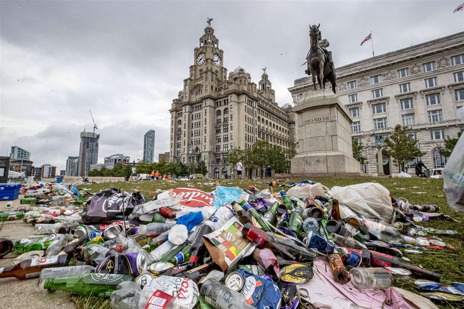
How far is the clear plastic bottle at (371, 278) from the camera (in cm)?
167.5
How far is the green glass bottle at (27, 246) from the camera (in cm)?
232.2
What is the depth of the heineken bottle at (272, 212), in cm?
280.9
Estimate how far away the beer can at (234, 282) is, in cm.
157.1
